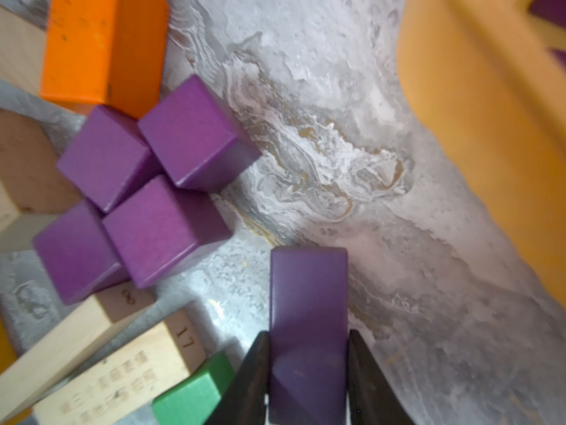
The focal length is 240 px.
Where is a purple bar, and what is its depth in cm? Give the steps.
Pixel: (308, 287)
Opposite edges: (270, 335), (347, 336)
Size in the image = sqrt((347 - 270)^2 + (336 - 335)^2) = 77 px
Actual size ≈ 2.8 cm
Distance from the camera = focal length * actual size / size in the image = 240 * 2.8 / 77 = 8.7 cm
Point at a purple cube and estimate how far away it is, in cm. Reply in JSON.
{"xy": [167, 227], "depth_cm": 8.8}
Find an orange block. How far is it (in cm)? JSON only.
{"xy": [105, 45], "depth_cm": 9.2}
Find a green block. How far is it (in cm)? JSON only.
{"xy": [185, 404], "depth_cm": 10.0}
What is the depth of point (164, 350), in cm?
10.1
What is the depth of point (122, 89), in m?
0.100
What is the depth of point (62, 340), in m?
0.096
